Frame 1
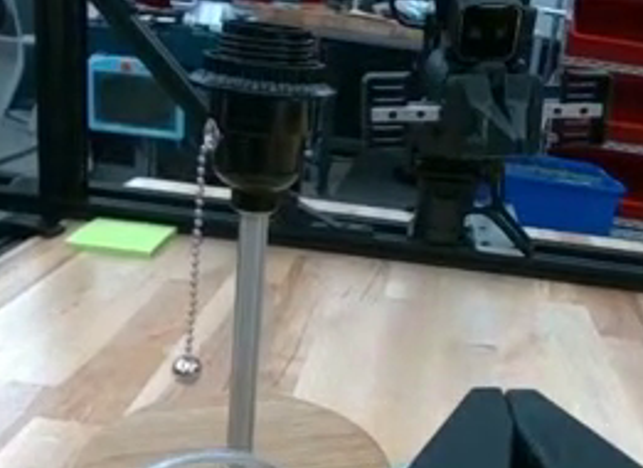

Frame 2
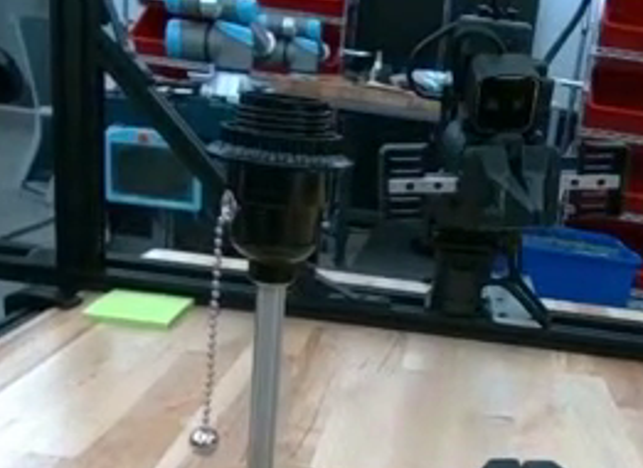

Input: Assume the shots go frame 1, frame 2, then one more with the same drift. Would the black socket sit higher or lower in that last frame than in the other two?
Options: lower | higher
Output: lower
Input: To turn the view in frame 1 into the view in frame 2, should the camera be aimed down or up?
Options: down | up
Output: up
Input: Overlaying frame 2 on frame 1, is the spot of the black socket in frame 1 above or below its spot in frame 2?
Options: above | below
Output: above
